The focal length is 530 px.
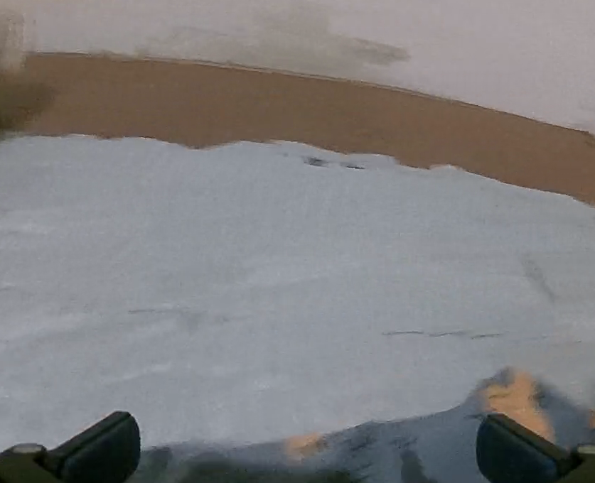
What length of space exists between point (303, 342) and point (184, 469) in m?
0.140

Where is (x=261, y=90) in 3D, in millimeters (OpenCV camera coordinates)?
(-78, -325, 1106)

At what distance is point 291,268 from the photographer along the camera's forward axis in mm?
413

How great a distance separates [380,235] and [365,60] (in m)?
0.978

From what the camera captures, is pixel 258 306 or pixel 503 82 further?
pixel 503 82

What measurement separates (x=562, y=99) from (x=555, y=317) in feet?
3.871

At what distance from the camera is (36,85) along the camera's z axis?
3.290 ft

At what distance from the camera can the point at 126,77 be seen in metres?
1.093

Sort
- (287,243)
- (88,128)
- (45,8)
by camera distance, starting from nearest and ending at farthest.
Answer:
(287,243)
(88,128)
(45,8)

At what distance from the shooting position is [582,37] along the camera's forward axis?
1.246 m

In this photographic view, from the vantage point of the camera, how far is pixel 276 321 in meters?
0.356

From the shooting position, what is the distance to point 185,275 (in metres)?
0.387

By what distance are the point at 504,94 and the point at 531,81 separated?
0.295 ft

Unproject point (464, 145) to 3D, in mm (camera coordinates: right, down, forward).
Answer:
(323, -192, 989)

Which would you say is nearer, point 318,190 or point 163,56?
point 318,190

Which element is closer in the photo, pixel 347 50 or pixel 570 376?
pixel 570 376

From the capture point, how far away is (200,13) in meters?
1.276

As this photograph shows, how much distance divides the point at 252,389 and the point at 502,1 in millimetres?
1309

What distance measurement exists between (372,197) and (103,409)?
14.04 inches

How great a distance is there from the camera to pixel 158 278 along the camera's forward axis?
0.381 metres

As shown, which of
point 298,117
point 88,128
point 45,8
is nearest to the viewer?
point 88,128

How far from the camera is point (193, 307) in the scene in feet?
1.172

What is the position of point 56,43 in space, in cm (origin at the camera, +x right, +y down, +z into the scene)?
(-67.1, -56.5, 130.3)
